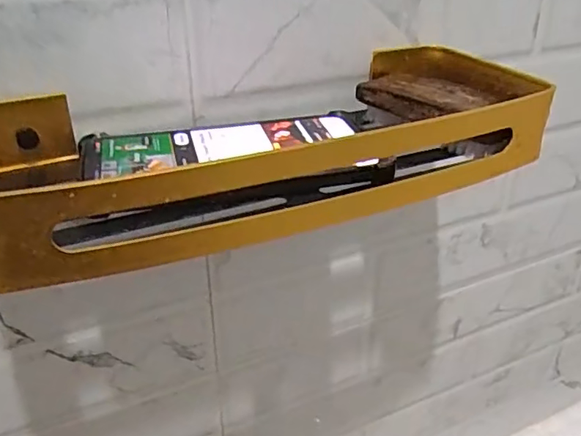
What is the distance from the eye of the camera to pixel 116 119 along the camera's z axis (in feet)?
1.081

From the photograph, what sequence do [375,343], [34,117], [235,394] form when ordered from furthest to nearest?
[375,343]
[235,394]
[34,117]

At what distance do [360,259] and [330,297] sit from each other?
4.3 cm

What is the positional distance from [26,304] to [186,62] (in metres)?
0.187

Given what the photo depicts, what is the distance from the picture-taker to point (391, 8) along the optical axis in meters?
0.383

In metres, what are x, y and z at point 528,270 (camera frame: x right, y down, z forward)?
(0.257, 0.057, 0.600)

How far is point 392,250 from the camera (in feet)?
1.614

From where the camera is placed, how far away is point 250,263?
42.9 centimetres

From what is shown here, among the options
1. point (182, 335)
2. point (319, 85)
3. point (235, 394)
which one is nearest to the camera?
point (319, 85)

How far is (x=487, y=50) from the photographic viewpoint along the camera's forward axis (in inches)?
17.38

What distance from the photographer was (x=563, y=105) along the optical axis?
1.676ft

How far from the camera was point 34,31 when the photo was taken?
291mm

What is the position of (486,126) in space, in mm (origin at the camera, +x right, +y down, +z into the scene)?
(105, -49, 298)

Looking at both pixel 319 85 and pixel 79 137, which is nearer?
pixel 79 137

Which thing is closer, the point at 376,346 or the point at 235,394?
the point at 235,394

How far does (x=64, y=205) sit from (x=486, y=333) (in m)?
0.522

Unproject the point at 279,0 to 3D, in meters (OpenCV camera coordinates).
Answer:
(-0.007, -0.137, 0.348)

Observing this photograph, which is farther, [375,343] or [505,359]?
[505,359]

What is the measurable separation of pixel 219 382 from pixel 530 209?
344 millimetres

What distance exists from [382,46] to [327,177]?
0.464ft

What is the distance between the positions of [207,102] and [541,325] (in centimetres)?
52.2

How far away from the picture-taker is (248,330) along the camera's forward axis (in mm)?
457

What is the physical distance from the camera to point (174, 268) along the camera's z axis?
0.394 m
